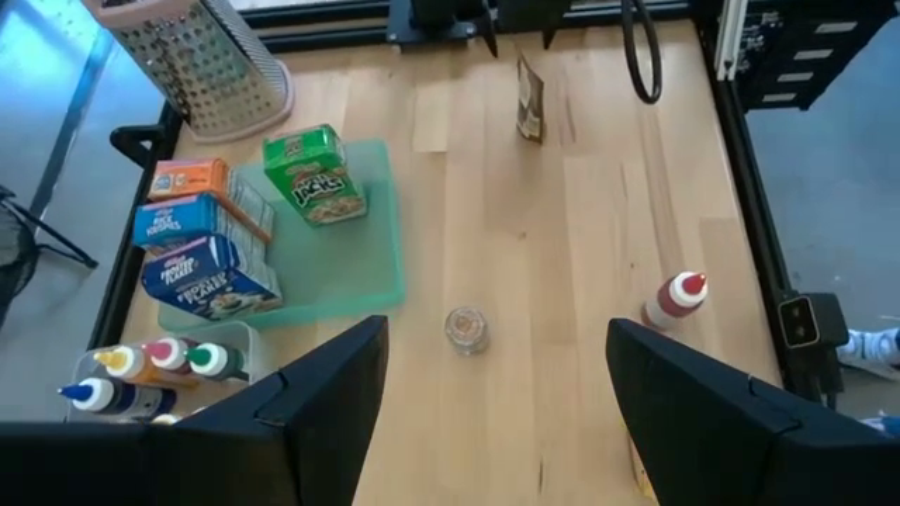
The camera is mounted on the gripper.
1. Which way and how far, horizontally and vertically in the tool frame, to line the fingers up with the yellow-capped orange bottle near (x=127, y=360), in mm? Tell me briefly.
Move the gripper 310mm left and 173mm down.
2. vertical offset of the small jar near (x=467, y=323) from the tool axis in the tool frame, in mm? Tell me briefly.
Shift 151mm down.
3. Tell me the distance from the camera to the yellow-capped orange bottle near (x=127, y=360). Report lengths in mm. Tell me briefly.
Close to 412mm.
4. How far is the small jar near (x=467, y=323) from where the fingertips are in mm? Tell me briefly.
Roughly 326mm.
